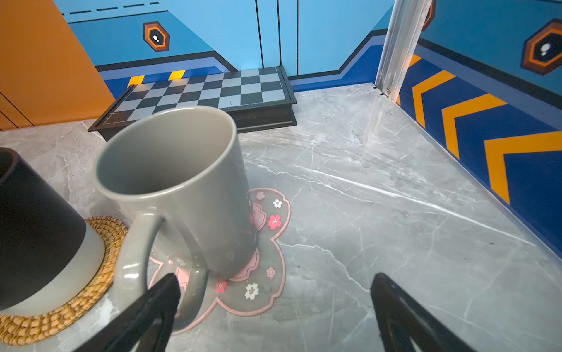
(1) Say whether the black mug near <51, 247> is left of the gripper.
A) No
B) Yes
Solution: B
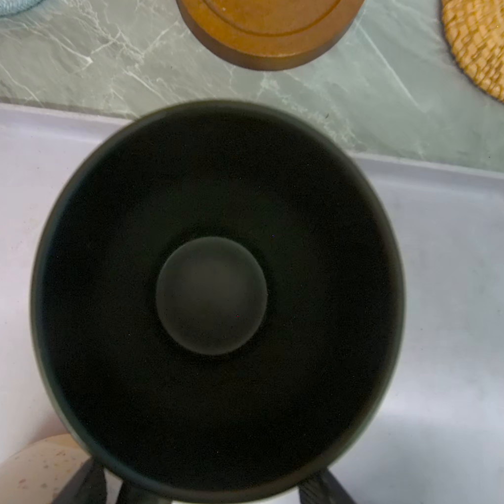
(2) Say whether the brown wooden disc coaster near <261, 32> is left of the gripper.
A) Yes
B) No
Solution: B
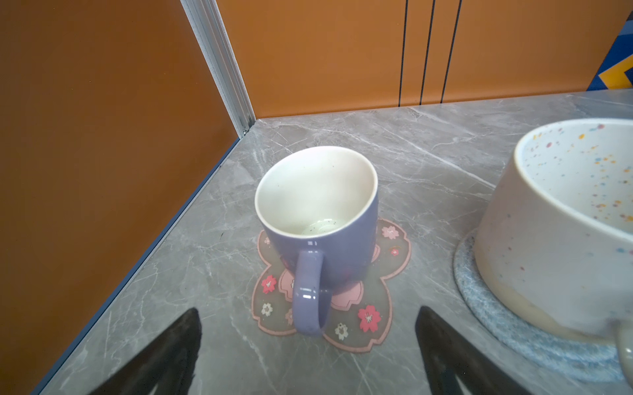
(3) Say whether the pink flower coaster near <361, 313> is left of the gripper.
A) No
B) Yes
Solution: A
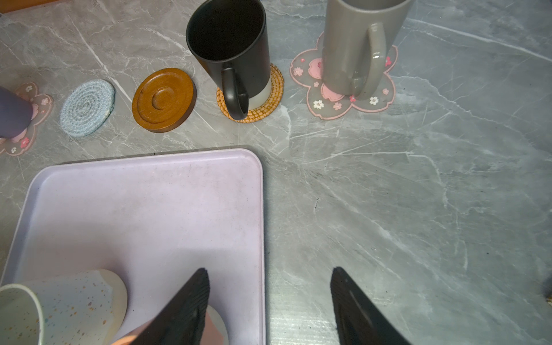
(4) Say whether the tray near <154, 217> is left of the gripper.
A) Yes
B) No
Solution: A
